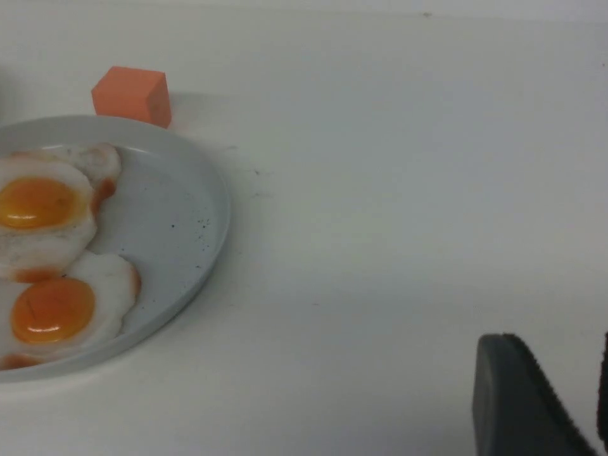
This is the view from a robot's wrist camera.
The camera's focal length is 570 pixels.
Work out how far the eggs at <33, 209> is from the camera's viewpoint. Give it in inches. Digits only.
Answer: 12.2
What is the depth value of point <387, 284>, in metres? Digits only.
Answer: 0.311
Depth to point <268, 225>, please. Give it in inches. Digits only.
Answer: 13.4
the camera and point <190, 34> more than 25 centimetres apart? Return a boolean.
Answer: true
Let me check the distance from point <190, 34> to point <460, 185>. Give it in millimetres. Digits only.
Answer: 283
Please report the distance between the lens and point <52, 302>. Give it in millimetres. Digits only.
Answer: 281
